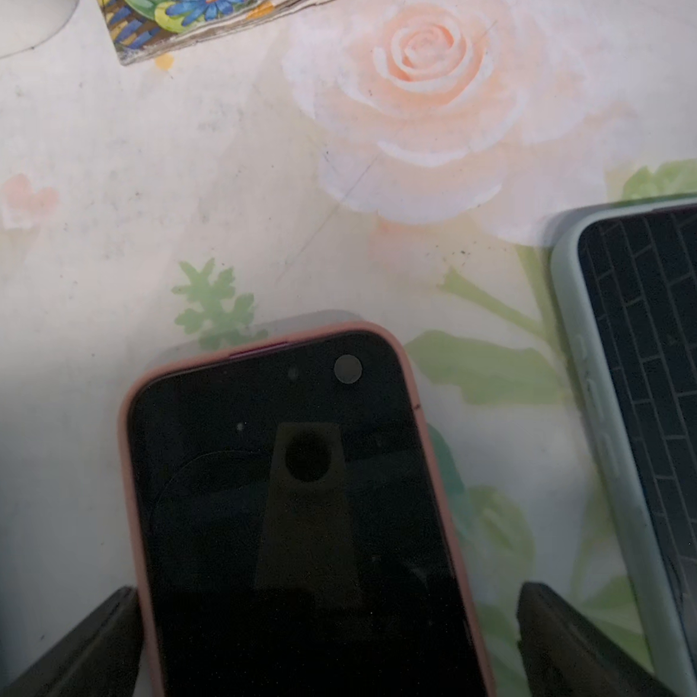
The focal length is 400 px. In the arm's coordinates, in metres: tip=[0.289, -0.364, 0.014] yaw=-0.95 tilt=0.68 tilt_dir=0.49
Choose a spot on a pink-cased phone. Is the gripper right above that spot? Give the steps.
Pink-cased phone: at (255, 349)
Going straight down, the gripper lands at: (330, 592)
Offset right in the picture: about -0.020 m
Offset up in the picture: about 0.055 m
Picture right, in the arm's axes = (cos(yaw), sin(yaw)) = (cos(-0.95), sin(-0.95)) = (0.582, -0.813)
Picture up, in the arm's axes = (-sin(yaw), cos(yaw)) = (0.813, 0.582)
Move = offset right * picture right + offset up * picture up = -0.020 * (0.582, -0.813) + 0.055 * (0.813, 0.582) = (0.033, 0.048) m
New position = tip + move = (0.289, -0.364) + (0.033, 0.048) = (0.322, -0.316) m
Length of the move = sqrt(0.033^2 + 0.048^2) = 0.058 m
Lined up (within 0.02 m)? 0.058 >= 0.02, so no
